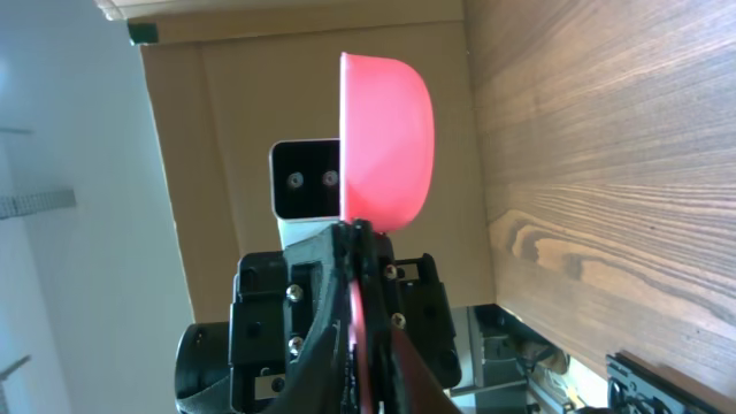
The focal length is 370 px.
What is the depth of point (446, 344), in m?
0.167
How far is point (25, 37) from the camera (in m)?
2.285
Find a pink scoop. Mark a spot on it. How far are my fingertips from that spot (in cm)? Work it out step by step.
Where the fingertips would meet: at (363, 343), depth ≈ 9.5 cm
Pink scoop: at (386, 122), depth ≈ 12.6 cm
Ahead = object depth − fingertip depth = 12.6 − 9.5 = 3.1 cm
Right of the fingertips ≈ 0.8 cm
Down from the fingertips ≈ -6.3 cm
Distance = √(ahead² + right² + down²) = √(3.1² + 0.8² + (-6.3)²) = 7.1 cm
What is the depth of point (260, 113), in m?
0.847
